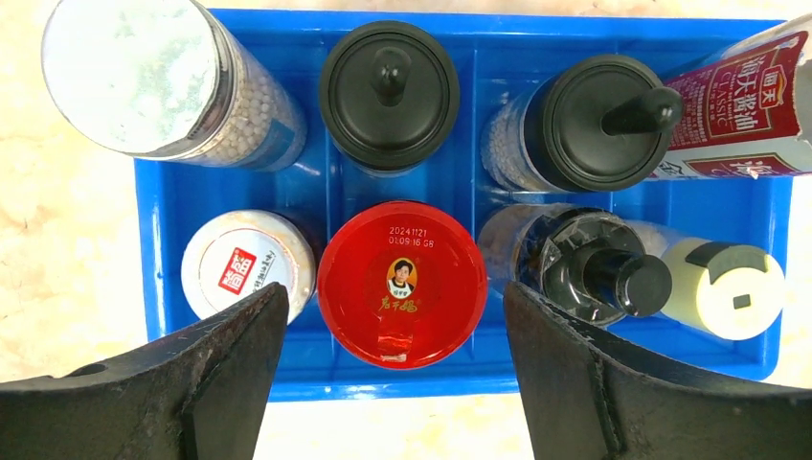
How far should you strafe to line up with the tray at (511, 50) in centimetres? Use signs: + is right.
6.3

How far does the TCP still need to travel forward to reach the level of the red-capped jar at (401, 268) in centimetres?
1.3

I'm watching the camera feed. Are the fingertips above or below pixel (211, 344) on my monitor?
above

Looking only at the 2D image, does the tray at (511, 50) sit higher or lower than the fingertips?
higher

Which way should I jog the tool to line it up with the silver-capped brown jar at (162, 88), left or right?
left

